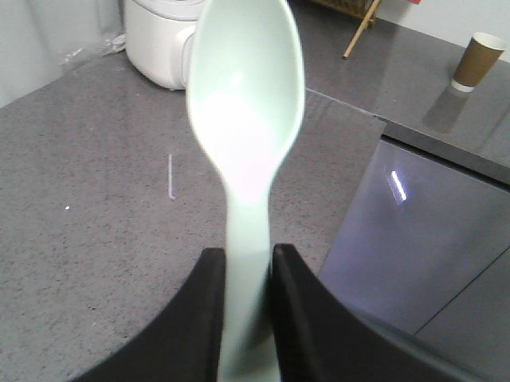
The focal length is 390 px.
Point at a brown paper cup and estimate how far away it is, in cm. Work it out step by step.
Position in the image: (482, 60)
Opposite edges: (462, 57), (489, 70)
Span in the image = sqrt((489 - 462)^2 + (70 - 57)^2) = 30 px
Physical span ≈ 7.1 cm
Distance from the camera = focal length * physical span / span in the image = 390 * 7.1 / 30 = 92.3 cm
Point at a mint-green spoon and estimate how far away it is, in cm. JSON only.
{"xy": [247, 103], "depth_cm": 15.9}
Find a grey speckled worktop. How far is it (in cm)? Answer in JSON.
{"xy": [88, 239], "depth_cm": 55.0}
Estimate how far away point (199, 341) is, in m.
0.071
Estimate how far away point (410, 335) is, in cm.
129.0
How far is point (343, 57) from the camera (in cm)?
105.7
